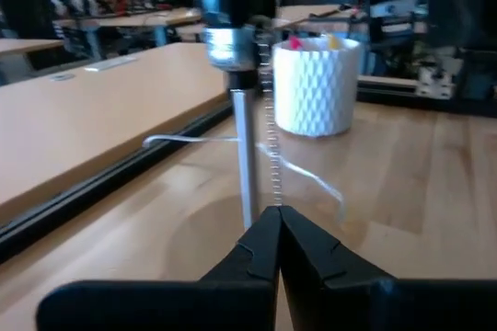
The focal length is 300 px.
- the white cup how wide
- 11 centimeters
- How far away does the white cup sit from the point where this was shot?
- 38 centimeters
